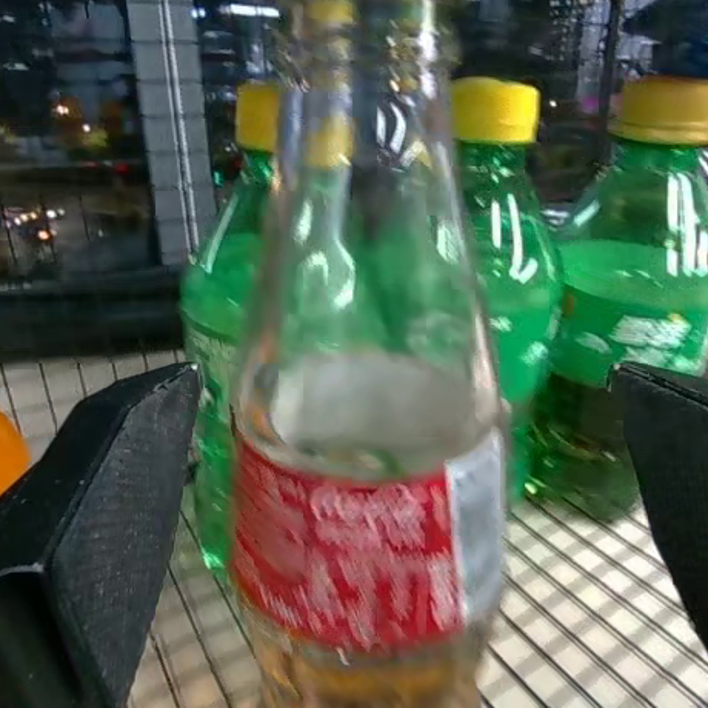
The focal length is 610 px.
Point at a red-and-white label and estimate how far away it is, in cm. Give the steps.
Position in the image: (357, 565)
Edge pixels: (235, 545), (500, 540)
Size in the image = √((500 − 235)² + (545 − 540)²) = 265 px
Actual size ≈ 5.3 cm
Distance = focal length × actual size ÷ size in the image = 610 × 5.3 ÷ 265 = 12.2 cm
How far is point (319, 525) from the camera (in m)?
0.11
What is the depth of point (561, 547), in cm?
24.5
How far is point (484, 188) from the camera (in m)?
0.20
